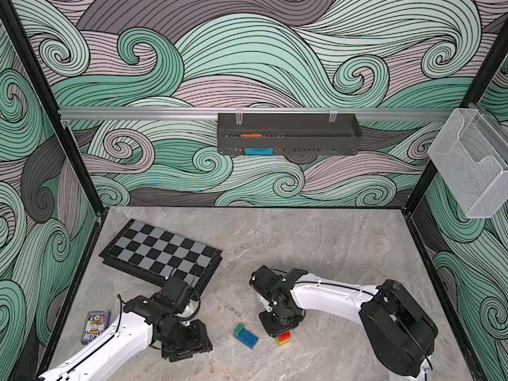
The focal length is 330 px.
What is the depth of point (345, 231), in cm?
117.1
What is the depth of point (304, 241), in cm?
114.4
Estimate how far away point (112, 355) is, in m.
0.498
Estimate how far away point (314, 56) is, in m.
0.862
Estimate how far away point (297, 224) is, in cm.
119.5
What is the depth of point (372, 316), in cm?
50.2
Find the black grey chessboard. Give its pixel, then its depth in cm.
(167, 260), 103.5 cm
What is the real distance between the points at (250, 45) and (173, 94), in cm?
25.6
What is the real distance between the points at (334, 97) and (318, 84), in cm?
6.6
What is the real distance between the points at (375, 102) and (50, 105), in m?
0.940
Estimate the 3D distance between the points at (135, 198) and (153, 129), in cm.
31.0
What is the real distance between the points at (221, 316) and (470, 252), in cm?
75.6
